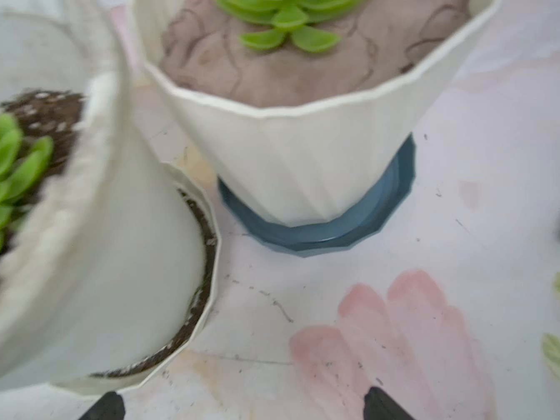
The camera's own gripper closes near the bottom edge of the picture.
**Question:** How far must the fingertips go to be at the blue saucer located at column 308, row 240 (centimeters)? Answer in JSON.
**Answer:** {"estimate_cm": 11.8}

